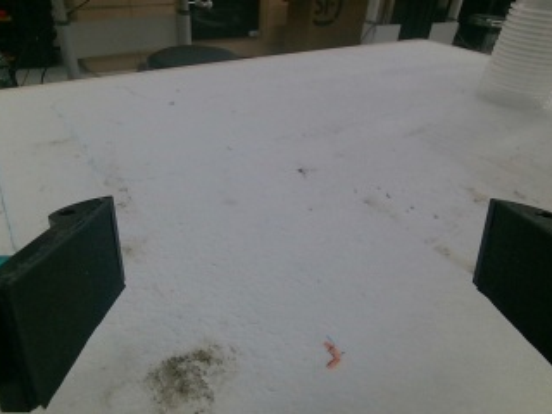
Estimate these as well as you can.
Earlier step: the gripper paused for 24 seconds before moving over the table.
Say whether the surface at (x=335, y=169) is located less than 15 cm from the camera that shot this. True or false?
False
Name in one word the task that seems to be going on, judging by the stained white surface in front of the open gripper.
Cleaning
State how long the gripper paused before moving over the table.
The gripper paused for 24 seconds.
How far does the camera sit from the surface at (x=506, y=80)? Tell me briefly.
It's roughly 38.7 cm from the lens.
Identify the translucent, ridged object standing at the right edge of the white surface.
It looks like a stack of clear plastic cups or tubs.
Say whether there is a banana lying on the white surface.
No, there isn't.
